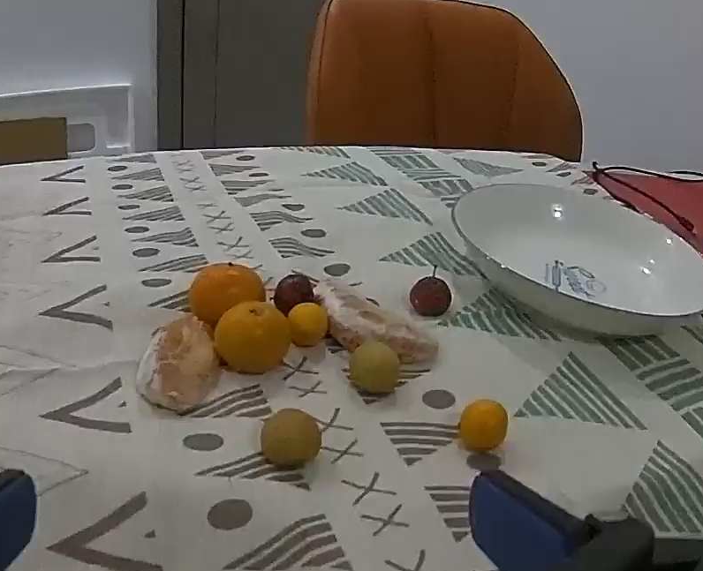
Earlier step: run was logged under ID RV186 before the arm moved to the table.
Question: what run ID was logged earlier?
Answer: The run ID logged was RV186.

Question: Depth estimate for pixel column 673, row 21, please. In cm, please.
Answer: The camera is 110.9 centimetres from pixel column 673, row 21.

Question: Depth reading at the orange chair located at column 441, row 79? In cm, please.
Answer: Somewhere near 97.7 centimetres.

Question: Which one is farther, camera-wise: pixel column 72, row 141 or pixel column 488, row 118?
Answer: The farther one is pixel column 72, row 141.

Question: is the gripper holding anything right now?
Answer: No, the gripper is open and not holding anything.

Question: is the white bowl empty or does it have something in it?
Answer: Empty, nothing in it

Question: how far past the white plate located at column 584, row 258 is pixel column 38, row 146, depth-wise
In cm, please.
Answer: The gap is 111.7 centimetres.

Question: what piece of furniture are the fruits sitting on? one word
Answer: Table

